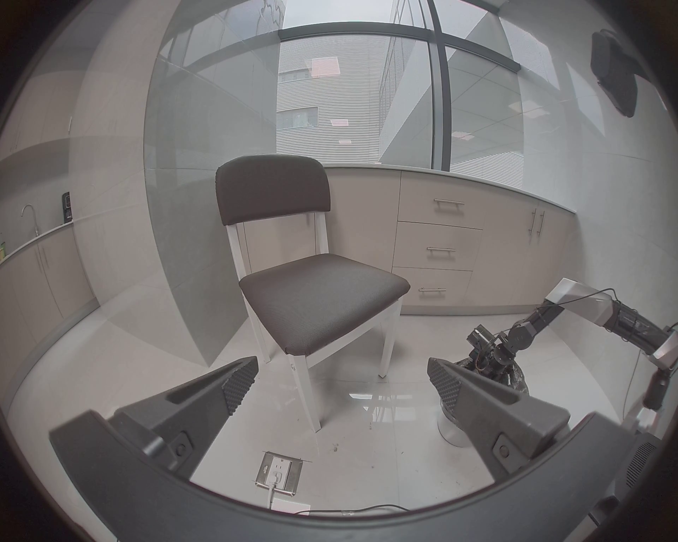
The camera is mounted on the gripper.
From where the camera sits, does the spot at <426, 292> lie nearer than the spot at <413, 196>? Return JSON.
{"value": false}
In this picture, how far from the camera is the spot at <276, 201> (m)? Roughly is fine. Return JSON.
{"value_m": 0.53}
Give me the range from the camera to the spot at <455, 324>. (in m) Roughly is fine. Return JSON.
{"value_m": 0.95}
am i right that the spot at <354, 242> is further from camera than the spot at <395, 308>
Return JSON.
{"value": true}
